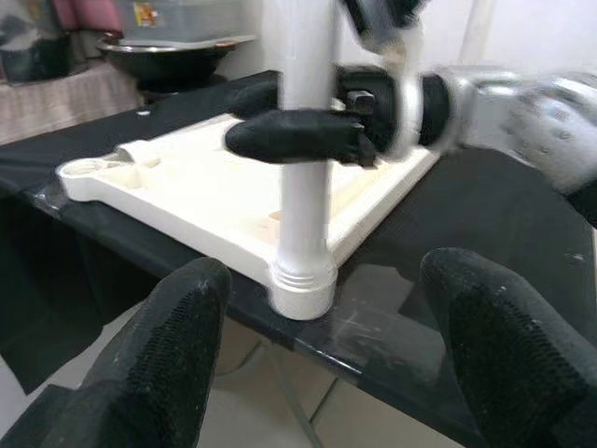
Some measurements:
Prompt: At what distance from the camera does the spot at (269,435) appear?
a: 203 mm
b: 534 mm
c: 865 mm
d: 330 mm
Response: c

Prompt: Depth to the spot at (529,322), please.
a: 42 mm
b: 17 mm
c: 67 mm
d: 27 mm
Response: c

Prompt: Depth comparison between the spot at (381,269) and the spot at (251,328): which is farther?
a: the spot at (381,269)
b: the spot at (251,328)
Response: a

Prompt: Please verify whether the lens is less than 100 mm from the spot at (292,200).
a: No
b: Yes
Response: a

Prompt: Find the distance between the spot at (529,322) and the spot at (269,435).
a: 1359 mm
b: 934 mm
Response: b

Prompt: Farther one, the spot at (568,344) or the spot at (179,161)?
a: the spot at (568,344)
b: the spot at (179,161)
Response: b

